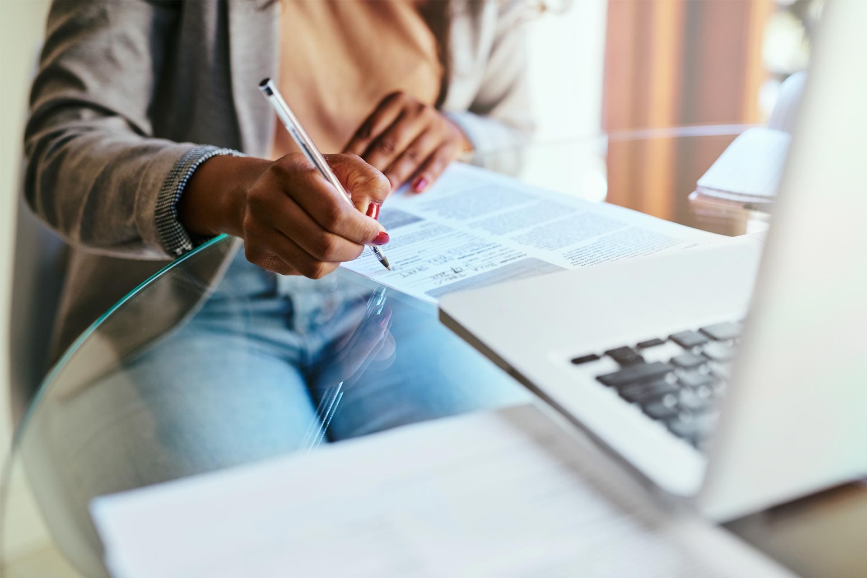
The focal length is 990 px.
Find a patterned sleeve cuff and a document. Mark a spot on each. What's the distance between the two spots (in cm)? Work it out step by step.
Patterned sleeve cuff: at (173, 193), depth ≈ 73.5 cm
Document: at (504, 233), depth ≈ 71.7 cm
Gap in the image plane ≈ 24.7 cm
Depth gap = 73.5 - 71.7 = 1.8 cm
Distance = sqrt(gap in the image plane^2 + depth gap^2) = sqrt(24.7^2 + 1.8^2) = 24.8 cm
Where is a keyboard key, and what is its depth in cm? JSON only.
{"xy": [636, 373], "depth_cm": 45.1}
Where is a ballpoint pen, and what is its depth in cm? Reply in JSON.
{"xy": [308, 147], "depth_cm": 63.3}
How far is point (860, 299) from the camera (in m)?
0.37
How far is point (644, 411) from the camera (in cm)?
43.0
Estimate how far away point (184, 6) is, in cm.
98.0
